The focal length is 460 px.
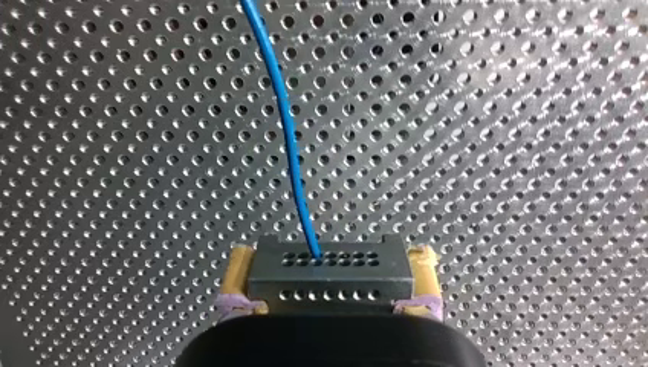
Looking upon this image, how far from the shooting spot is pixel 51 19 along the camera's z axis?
0.321 metres

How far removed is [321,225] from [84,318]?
0.850 ft

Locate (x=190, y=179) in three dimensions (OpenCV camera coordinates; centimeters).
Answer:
(-10.9, -1.4, 37.1)

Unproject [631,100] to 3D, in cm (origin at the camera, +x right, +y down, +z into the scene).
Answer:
(21.1, -6.6, 31.7)

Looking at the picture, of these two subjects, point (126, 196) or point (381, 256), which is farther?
point (126, 196)

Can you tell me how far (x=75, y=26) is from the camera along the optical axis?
12.70 inches

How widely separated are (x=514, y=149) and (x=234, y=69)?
211 millimetres

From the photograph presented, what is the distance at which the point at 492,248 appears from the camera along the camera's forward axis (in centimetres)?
37.9

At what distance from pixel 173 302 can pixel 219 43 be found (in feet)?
0.796

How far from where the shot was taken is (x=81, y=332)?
45.9cm

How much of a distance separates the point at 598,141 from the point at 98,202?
1.290 ft

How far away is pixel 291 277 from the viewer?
4.35 inches

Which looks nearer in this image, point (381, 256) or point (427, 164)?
point (381, 256)

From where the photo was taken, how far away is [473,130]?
335mm

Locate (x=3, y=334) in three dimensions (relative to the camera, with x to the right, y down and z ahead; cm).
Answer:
(-32.8, 14.0, 46.8)

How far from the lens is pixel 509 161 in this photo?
346 millimetres

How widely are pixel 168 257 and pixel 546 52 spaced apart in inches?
13.32

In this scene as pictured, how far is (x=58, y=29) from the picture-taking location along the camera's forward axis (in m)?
0.324

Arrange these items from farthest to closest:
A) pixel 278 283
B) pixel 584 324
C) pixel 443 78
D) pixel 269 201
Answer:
pixel 584 324 → pixel 269 201 → pixel 443 78 → pixel 278 283

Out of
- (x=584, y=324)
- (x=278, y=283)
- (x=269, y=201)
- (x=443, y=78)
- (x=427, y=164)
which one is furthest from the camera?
(x=584, y=324)

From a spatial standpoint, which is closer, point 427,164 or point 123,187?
point 427,164

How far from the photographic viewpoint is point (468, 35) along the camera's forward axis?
307 mm

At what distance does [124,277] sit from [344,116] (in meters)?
0.253
